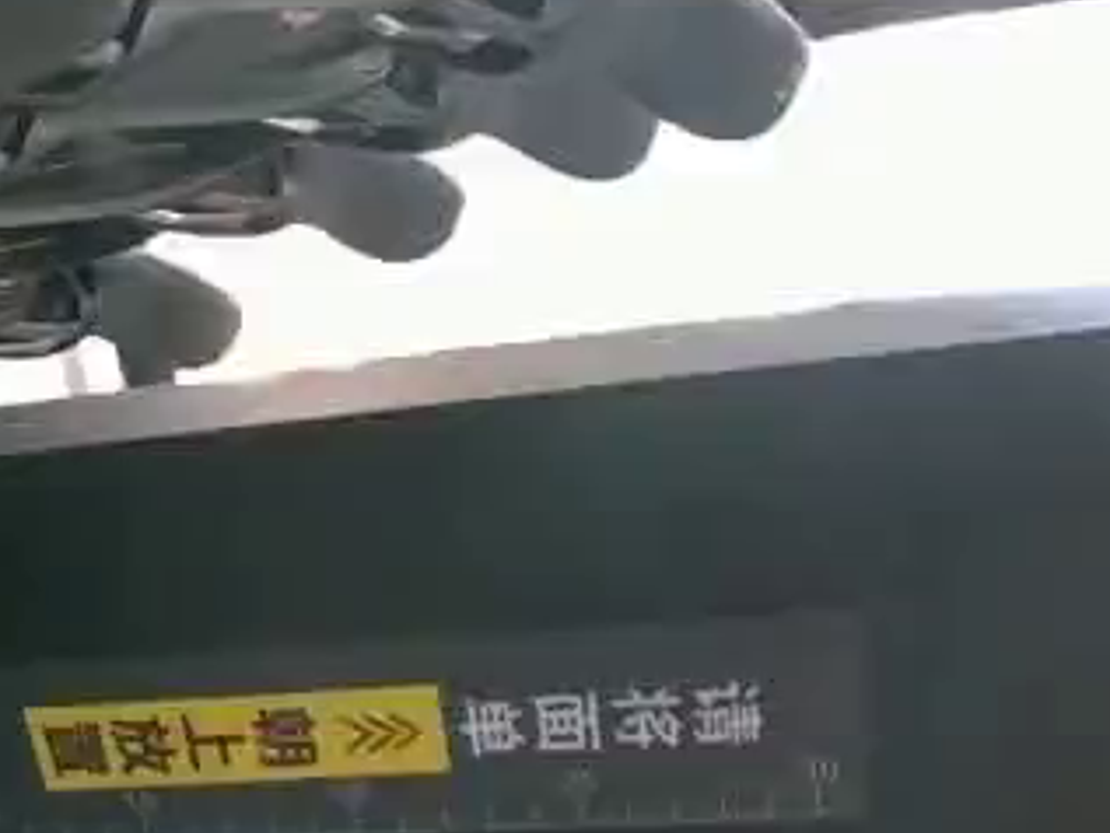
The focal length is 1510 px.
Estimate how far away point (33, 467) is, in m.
0.289
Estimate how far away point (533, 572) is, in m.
0.280
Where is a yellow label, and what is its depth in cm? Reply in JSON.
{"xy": [337, 729], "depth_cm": 30.2}
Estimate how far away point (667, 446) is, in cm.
26.6
